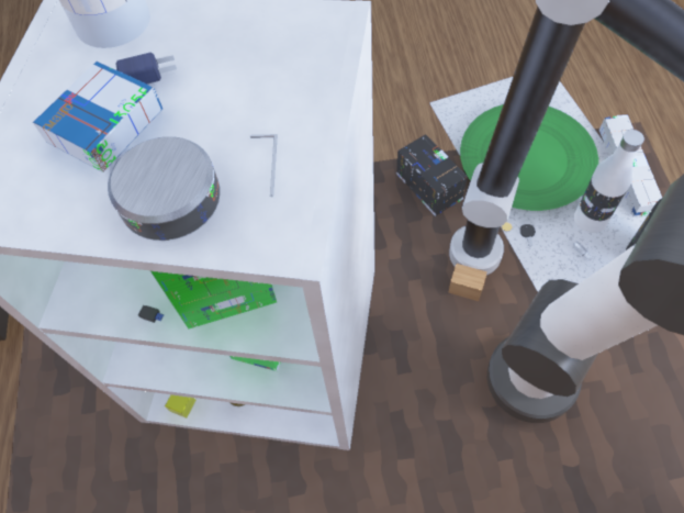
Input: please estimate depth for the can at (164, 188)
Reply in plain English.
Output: About 51.4 centimetres.
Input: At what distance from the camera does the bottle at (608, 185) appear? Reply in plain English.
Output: It's roughly 105.7 centimetres from the lens.
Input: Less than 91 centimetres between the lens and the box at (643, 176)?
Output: No.
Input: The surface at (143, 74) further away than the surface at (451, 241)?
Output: No.
